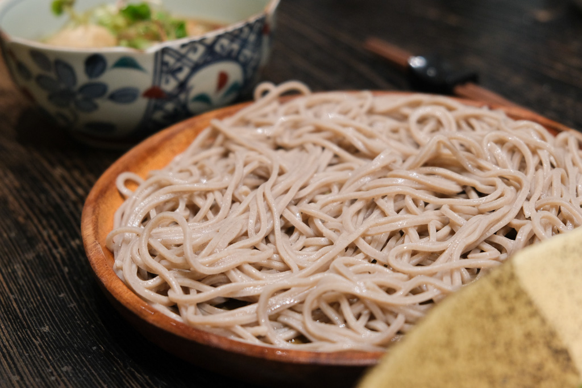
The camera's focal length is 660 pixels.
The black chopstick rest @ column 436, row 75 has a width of 2.0 cm.
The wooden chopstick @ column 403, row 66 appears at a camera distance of 39.4 cm.
